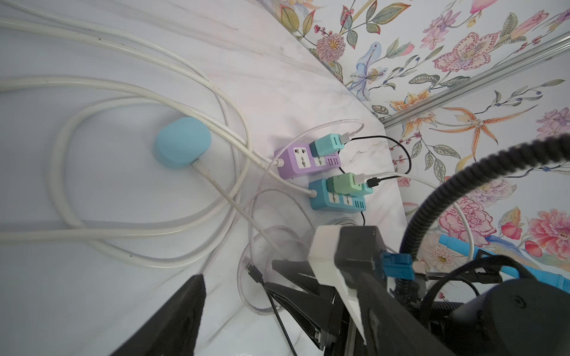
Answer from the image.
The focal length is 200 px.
Operator: Planning a pinch grasp: is the teal charger at (183, 141) narrower than the 0.03 m finger gap? Return a boolean.
Robot: false
Operator: Report the longest visible dimension of the teal charger at (183, 141). I need it in m. Tell me briefly.
Robot: Roughly 0.060 m.
Operator: What distance separates the purple power strip at (301, 165) from the camera? I need it in m. Tell me briefly.
Robot: 0.323 m, roughly.
Operator: How do the blue power strip at (329, 202) and the teal charger at (183, 141) compare, which is closer to the camera? Tell me briefly.
Robot: The teal charger is closer.
